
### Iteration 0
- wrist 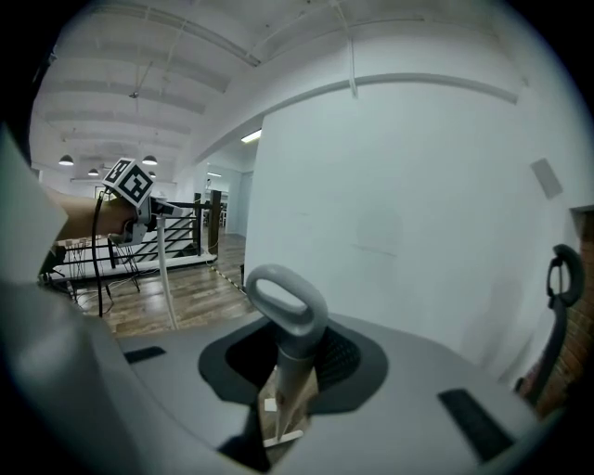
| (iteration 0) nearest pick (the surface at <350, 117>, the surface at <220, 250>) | surface at <350, 117> |

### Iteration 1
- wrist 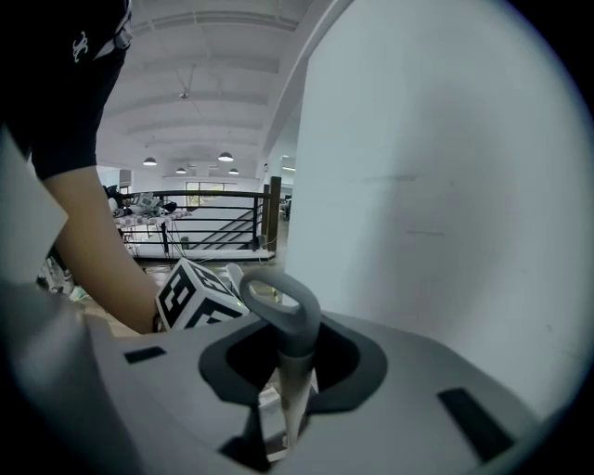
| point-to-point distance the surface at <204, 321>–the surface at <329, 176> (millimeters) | 529 |
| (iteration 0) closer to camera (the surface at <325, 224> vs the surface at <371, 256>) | surface at <371, 256> |
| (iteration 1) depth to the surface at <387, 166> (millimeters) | 261 |
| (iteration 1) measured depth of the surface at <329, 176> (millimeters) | 485 |
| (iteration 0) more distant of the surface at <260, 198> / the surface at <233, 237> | surface at <233, 237> |
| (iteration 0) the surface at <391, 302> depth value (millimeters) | 710 |
